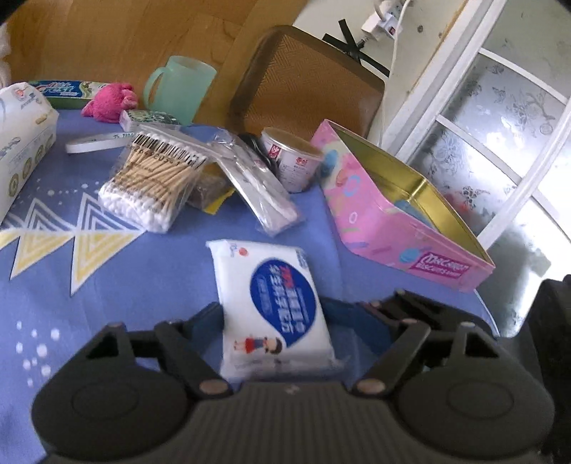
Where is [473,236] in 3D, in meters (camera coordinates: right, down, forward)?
(0.344, -0.017, 0.419)

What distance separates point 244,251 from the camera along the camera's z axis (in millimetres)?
180

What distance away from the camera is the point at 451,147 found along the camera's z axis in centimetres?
59.0

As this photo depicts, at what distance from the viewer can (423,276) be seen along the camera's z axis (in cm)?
33.0

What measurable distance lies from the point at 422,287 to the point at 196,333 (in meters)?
0.294

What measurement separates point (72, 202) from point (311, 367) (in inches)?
8.22

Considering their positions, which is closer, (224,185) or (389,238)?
(224,185)

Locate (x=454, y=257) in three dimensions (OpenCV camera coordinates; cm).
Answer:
(21.7, 1.6, 30.8)

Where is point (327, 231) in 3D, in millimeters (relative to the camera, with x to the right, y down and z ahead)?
(38, -14, 285)

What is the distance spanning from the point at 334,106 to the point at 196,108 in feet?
1.008

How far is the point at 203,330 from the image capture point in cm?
11.7

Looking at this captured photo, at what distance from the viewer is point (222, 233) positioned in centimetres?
21.3

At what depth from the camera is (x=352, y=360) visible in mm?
176

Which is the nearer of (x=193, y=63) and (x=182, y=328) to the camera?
(x=182, y=328)

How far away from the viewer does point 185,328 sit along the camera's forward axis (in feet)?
0.337

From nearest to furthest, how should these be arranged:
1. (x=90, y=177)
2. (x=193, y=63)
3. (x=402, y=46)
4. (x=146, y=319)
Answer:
(x=146, y=319) < (x=90, y=177) < (x=193, y=63) < (x=402, y=46)

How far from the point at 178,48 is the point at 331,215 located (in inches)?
15.13

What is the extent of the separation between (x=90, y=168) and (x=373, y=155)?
1.680 feet

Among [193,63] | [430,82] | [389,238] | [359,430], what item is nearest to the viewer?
[359,430]

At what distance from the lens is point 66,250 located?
12.6cm

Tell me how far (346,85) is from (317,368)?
560 millimetres

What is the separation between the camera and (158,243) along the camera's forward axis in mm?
173

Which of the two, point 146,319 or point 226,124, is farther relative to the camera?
point 226,124
